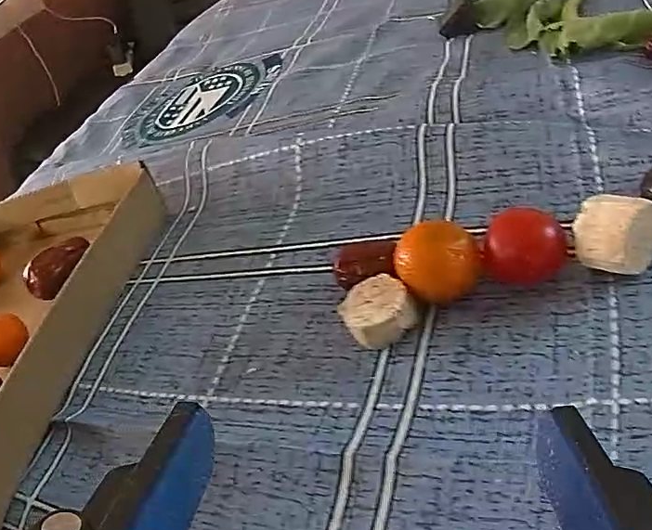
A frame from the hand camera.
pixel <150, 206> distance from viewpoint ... 33.2 cm
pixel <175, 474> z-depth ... 9.0 cm
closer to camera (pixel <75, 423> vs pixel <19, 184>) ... pixel <75, 423>
